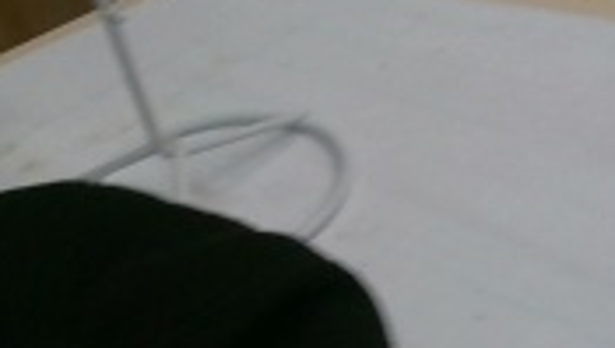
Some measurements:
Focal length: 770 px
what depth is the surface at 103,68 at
509 millimetres.

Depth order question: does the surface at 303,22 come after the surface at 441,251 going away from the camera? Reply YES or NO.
YES.

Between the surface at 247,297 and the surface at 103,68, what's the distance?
355 millimetres.

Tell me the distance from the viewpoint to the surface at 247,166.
356 millimetres.

